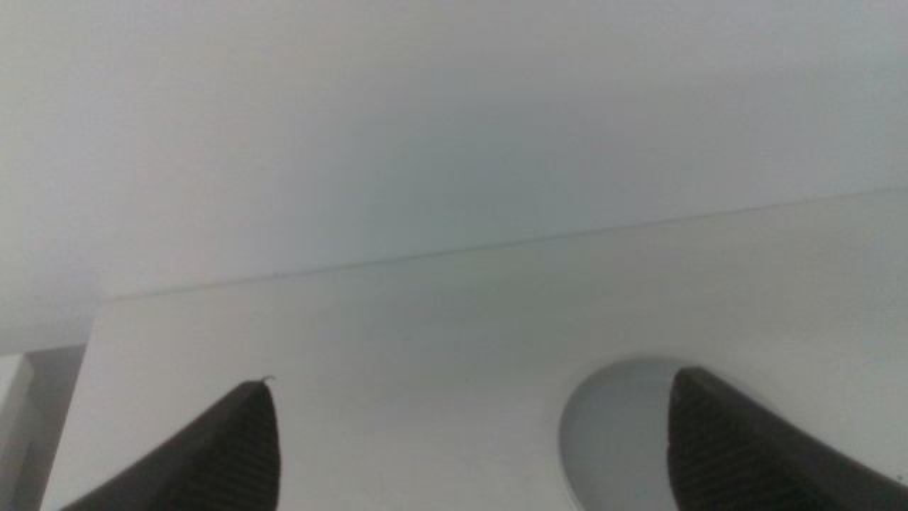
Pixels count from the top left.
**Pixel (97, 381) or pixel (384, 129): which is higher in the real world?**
Pixel (384, 129).

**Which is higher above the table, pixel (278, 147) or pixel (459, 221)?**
Pixel (278, 147).

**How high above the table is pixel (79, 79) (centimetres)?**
About 23.1 centimeters.

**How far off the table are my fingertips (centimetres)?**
About 34.5 centimeters.

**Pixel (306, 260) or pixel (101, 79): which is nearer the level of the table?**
Pixel (306, 260).

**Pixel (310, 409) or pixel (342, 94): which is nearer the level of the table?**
Pixel (310, 409).

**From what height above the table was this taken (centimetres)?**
About 44.6 centimeters.

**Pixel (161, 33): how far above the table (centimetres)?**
About 26.1 centimeters.

